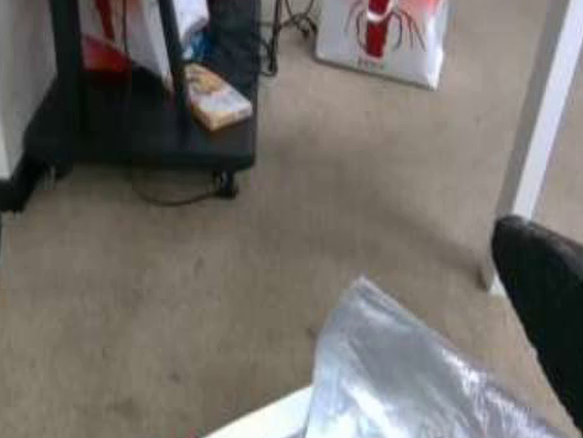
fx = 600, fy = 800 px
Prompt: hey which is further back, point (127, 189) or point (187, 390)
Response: point (127, 189)

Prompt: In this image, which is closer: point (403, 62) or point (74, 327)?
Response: point (74, 327)

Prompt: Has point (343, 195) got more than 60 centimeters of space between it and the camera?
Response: Yep

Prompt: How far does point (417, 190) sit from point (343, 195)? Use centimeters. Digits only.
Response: 13.8

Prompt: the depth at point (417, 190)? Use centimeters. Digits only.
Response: 113.9

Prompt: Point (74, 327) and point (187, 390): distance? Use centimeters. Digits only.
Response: 18.5

